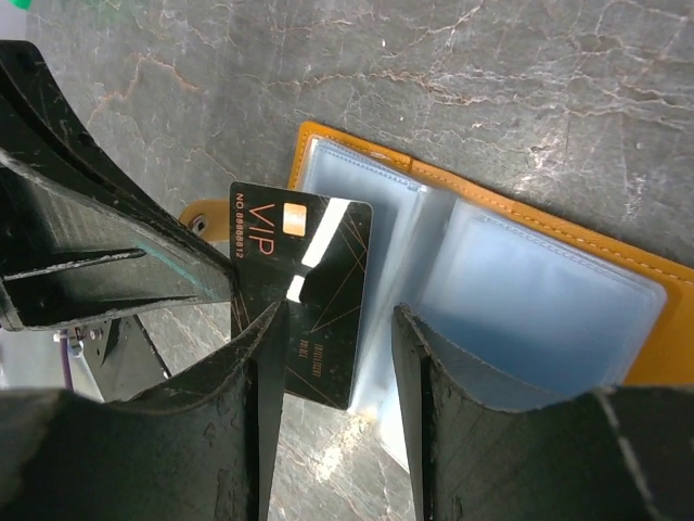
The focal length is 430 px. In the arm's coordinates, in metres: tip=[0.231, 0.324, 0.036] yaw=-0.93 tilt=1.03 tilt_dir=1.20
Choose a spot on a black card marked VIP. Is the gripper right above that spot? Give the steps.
Black card marked VIP: at (315, 293)
Where the gripper would land: (350, 309)
Gap right in the picture ~ -0.012 m
Gap up in the picture ~ 0.006 m
Picture right, in the arm's axes = (cos(yaw), sin(yaw)) = (cos(-0.93), sin(-0.93)) = (0.598, -0.802)
Picture up, in the arm's axes = (-sin(yaw), cos(yaw)) = (0.802, 0.598)
Move = gap right * picture right + gap up * picture up = -0.012 * (0.598, -0.802) + 0.006 * (0.802, 0.598) = (-0.002, 0.013) m
New position = tip + move = (0.231, 0.324) + (-0.002, 0.013) = (0.229, 0.337) m
Distance to move = sqrt((-0.002)**2 + 0.013**2) = 0.013 m
Lined up (within 0.02 m)? 0.013 < 0.02, so yes
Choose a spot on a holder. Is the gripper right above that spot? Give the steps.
Holder: at (375, 375)
Where the gripper would land: (350, 309)
Gap right in the picture ~ 0.002 m
Gap up in the picture ~ -0.027 m
Picture right, in the arm's axes = (cos(yaw), sin(yaw)) = (cos(-0.93), sin(-0.93)) = (0.598, -0.802)
Picture up, in the arm's axes = (-sin(yaw), cos(yaw)) = (0.802, 0.598)
Move = gap right * picture right + gap up * picture up = 0.002 * (0.598, -0.802) + (-0.027) * (0.802, 0.598) = (-0.020, -0.018) m
New position = tip + move = (0.231, 0.324) + (-0.020, -0.018) = (0.211, 0.306) m
Distance to move = sqrt((-0.020)**2 + (-0.018)**2) = 0.027 m
Lined up (within 0.02 m)? 0.027 >= 0.02, so no
